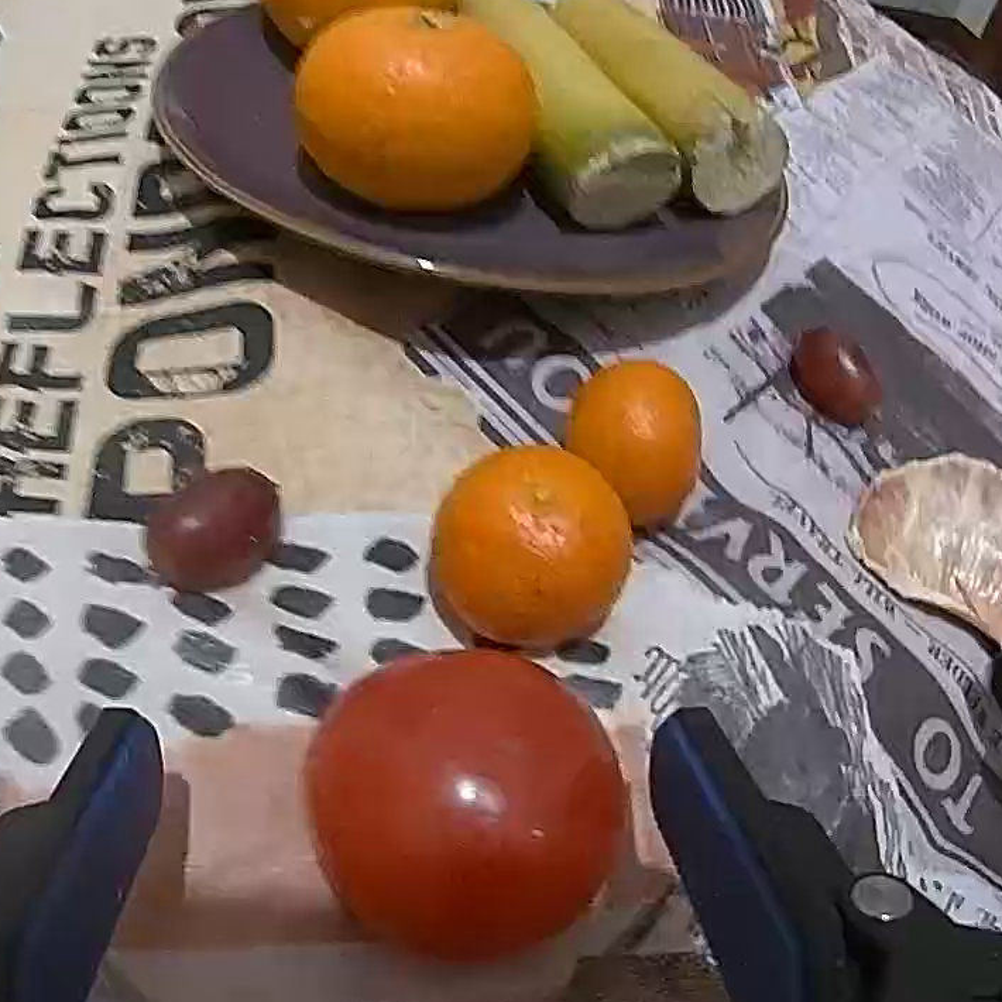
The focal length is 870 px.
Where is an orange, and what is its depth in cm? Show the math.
Location: (529, 534)
Edges: (432, 533), (630, 558)
Size in the image = sqrt((630 - 432)^2 + (558 - 533)^2) = 200 px
Real size ≈ 3.6 cm
Distance from the camera = focal length * real size / size in the image = 870 * 3.6 / 200 = 15.7 cm
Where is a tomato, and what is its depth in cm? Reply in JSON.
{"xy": [466, 795], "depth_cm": 10.9}
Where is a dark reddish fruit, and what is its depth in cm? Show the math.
Location: (215, 527)
Edges: (147, 536), (280, 524)
Size in the image = sqrt((280 - 147)^2 + (536 - 524)^2) = 134 px
Real size ≈ 2.6 cm
Distance from the camera = focal length * real size / size in the image = 870 * 2.6 / 134 = 16.9 cm
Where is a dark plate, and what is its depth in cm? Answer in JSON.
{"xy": [223, 88], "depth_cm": 23.5}
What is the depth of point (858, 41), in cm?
34.2
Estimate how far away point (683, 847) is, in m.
0.10
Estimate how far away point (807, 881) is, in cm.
7.5
